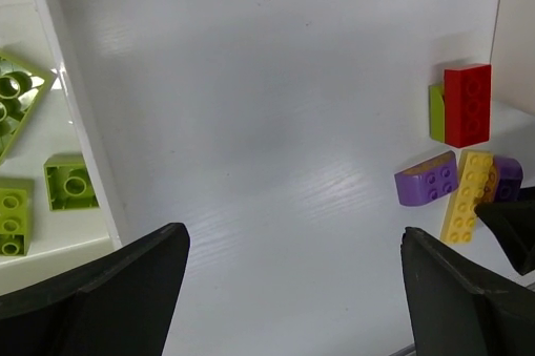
> To slide the lime green brick near (1, 211) horizontally in the image until it touches the long yellow studded brick near (475, 164), which way does the lime green brick near (1, 211) move, right or left?
(A) right (B) left
A
> Looking from the camera, where would a wedge on the lime green brick near (1, 211) stop it from drifting sideways into the long yellow studded brick near (475, 164), left or right?
(A) left (B) right
B
> A laser rangefinder at the camera fires one pulse that strikes both the lime green brick near (1, 211) and the long yellow studded brick near (475, 164). Does the reflection off the lime green brick near (1, 211) come back earlier?
(A) no (B) yes
B
> Switching sharp focus from the long yellow studded brick near (475, 164) to the lime green brick near (1, 211), should the focus distance move farther or nearer?
(A) nearer (B) farther
A
